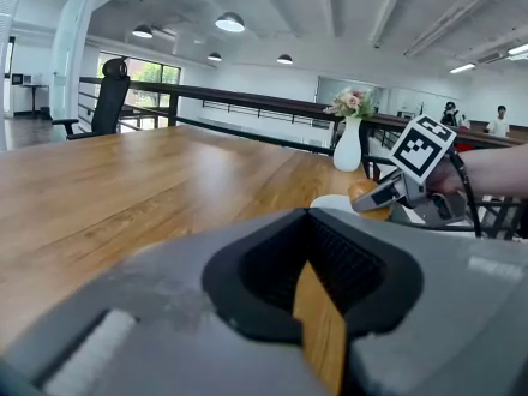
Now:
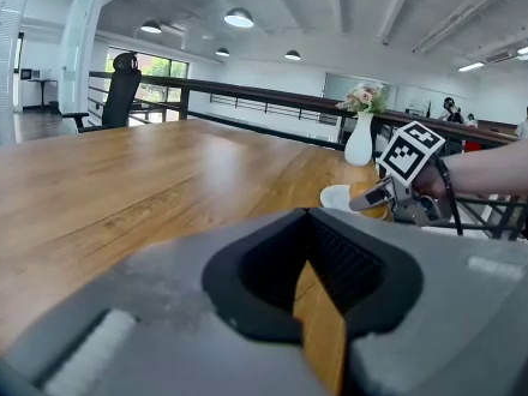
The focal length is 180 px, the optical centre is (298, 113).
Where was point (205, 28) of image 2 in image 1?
[197, 32]
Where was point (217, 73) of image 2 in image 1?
[209, 78]
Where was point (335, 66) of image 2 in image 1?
[327, 70]
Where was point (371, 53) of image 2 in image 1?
[363, 56]
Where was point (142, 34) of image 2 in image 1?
[133, 38]
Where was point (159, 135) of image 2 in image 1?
[147, 142]
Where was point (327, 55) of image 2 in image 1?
[319, 59]
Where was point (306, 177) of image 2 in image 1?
[292, 184]
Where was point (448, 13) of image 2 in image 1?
[438, 16]
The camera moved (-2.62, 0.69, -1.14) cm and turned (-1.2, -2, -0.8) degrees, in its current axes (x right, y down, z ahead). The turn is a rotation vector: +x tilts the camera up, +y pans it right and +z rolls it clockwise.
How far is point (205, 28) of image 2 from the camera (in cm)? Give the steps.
Match in image 1: (197, 32)
Lens distortion: too large to triangulate
Estimated depth ~ 546.8 cm
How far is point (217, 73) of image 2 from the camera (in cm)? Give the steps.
Match in image 1: (209, 78)
Lens distortion: too large to triangulate
Estimated depth ~ 662.7 cm
